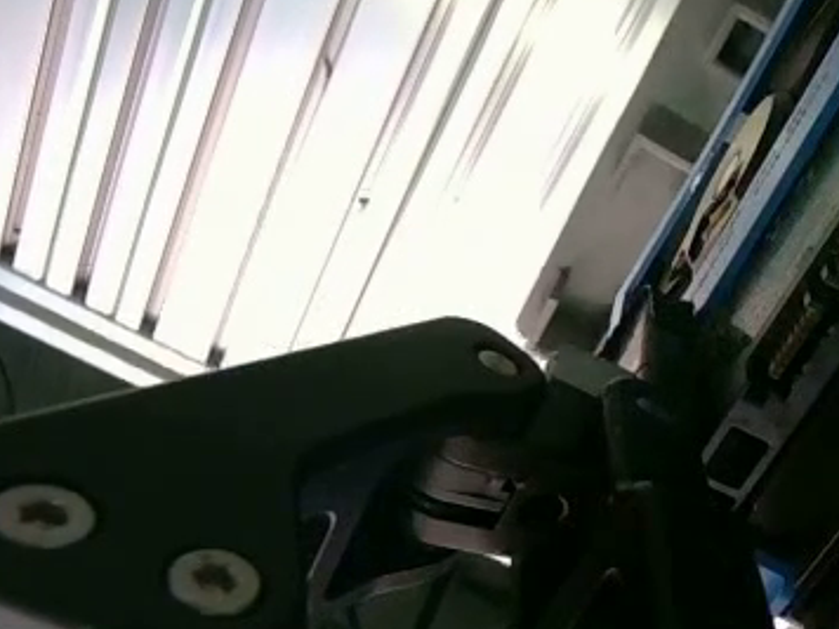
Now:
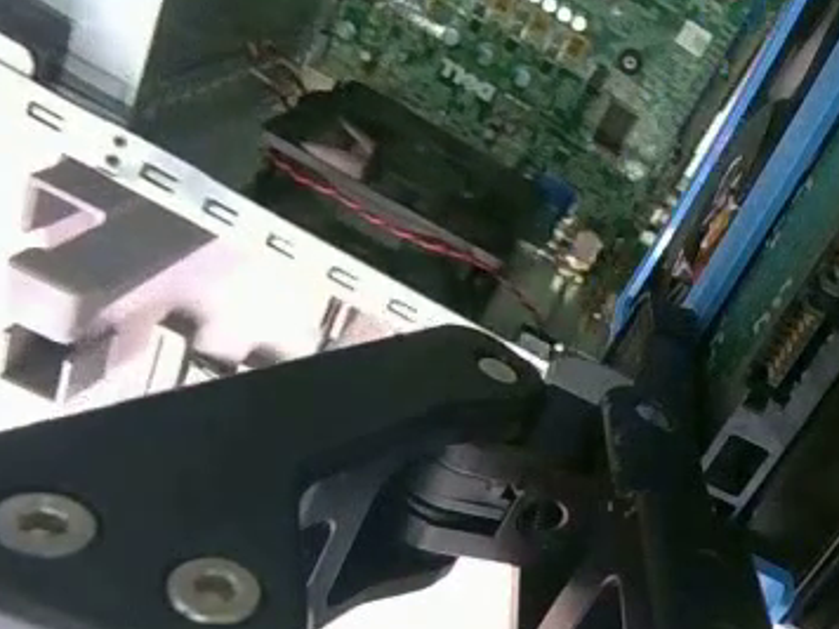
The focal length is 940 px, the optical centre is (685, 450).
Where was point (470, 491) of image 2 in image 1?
moved
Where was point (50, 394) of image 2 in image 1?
hidden
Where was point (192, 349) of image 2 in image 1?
hidden
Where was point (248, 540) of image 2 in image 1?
on the gripper
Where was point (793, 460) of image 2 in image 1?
moved
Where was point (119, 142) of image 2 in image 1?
out of view
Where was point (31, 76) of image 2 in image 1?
out of view
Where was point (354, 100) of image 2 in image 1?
out of view
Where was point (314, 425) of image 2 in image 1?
on the gripper
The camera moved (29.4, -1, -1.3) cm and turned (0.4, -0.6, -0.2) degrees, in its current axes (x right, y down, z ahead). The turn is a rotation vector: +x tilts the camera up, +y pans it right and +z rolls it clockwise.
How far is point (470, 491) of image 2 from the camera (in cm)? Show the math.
Match in image 1: it moved, so can't triangulate
Depth by eye ~ 10.6 cm
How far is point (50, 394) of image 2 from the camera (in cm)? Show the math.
Match in image 1: hidden, so can't triangulate
Depth by eye ~ 50.1 cm
